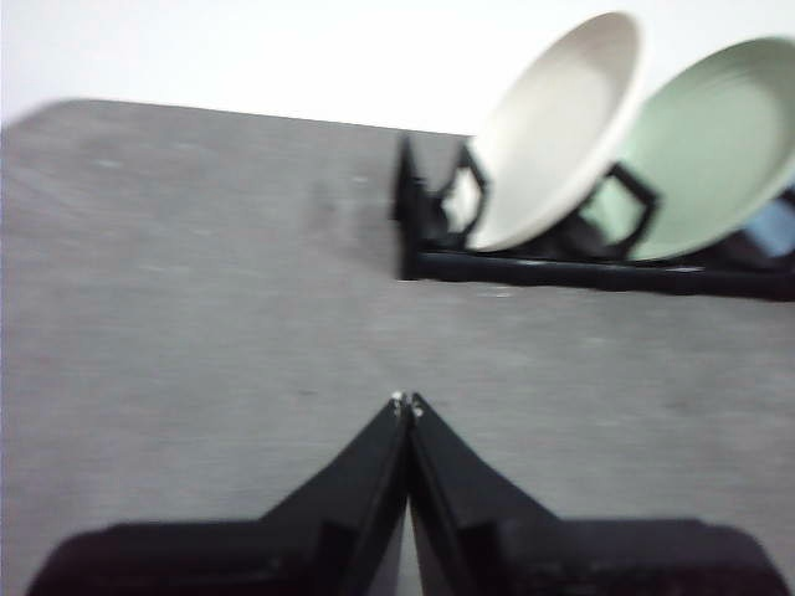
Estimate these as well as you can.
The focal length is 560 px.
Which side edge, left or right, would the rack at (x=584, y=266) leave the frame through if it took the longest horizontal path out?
Left
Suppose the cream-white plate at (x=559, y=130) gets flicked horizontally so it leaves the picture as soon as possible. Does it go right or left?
Right
